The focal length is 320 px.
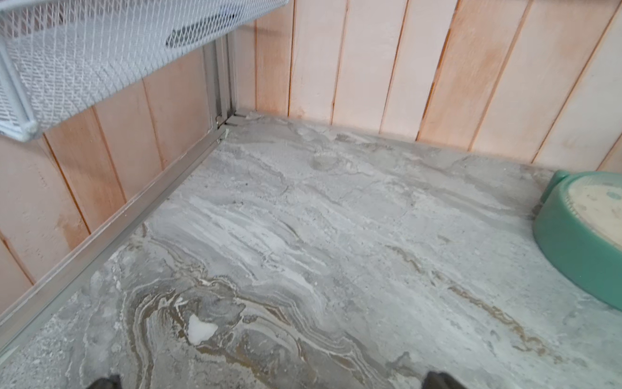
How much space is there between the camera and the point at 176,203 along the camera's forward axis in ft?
0.960

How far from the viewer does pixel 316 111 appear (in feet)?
1.519

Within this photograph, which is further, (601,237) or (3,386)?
(601,237)

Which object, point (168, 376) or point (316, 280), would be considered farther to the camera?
point (316, 280)

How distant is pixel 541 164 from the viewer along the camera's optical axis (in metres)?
0.422

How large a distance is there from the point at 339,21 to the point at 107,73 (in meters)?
0.319

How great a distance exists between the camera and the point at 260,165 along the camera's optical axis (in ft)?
1.149

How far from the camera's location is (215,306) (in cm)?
21.6

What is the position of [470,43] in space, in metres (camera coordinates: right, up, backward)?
(0.170, 0.154, -0.379)

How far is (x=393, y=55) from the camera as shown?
0.404 m

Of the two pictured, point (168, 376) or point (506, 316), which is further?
point (506, 316)

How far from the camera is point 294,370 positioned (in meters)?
0.191

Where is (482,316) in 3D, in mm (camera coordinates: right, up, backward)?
(117, -80, -235)

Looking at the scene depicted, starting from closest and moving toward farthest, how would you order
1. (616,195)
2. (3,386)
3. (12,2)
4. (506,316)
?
(12,2)
(3,386)
(506,316)
(616,195)

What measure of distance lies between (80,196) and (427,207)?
13.32 inches

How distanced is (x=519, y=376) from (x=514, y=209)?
16.4cm

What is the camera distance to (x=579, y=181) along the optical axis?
0.311 meters

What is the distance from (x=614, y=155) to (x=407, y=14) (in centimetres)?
27.0

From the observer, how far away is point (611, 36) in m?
0.349

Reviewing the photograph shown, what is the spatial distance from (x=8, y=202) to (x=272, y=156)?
24.6 cm

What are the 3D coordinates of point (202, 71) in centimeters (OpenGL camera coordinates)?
(-15.4, 16.0, -43.3)

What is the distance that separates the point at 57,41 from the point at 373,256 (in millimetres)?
236

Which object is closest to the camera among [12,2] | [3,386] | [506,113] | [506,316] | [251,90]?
[12,2]
